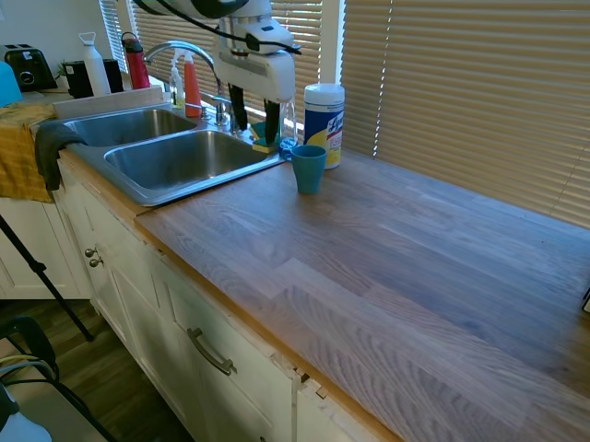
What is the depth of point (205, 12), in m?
0.490
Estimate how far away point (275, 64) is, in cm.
56.3
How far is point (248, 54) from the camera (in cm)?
60.2
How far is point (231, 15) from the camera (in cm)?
56.3
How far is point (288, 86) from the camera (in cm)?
59.1
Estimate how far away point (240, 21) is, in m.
0.560
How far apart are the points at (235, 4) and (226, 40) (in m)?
0.092
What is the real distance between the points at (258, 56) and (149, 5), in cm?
17.1
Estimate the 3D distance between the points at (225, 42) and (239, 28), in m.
0.044
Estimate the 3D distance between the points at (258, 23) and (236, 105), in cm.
18.0
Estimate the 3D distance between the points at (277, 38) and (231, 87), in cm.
17.7
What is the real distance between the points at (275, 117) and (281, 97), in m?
0.070
